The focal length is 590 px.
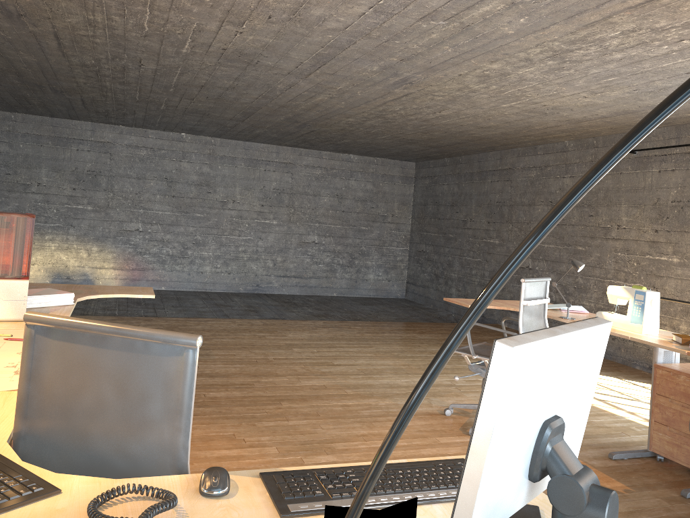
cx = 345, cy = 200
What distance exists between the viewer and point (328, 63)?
471 centimetres

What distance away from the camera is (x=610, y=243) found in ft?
21.9

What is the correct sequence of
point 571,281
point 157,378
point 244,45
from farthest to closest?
point 571,281 → point 244,45 → point 157,378

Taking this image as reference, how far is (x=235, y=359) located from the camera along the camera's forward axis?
5215 mm

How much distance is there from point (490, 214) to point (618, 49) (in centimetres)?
524

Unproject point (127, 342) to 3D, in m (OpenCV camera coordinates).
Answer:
(-0.47, 0.31, 1.29)

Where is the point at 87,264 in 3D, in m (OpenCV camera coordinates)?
(-4.06, 1.00, 9.37)

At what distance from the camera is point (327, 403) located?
164 inches

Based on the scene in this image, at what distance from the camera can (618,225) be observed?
6584mm

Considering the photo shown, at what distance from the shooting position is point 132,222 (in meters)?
9.60

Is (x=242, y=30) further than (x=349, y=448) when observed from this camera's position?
Yes

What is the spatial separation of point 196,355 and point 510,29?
9.89 feet

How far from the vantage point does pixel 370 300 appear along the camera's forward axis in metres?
10.6

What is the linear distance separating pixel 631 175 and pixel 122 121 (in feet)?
22.9

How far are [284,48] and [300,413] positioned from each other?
2572 millimetres

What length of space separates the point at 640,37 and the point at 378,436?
2.86 meters

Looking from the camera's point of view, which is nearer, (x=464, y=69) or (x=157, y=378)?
(x=157, y=378)

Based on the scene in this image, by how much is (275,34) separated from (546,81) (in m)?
2.19

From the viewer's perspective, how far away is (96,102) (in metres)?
7.46

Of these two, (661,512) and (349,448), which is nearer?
(661,512)

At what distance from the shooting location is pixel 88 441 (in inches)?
51.2

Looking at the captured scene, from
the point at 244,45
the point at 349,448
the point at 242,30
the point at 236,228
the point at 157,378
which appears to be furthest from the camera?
the point at 236,228

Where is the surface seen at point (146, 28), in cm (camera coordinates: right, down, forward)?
(-140, -121, 418)
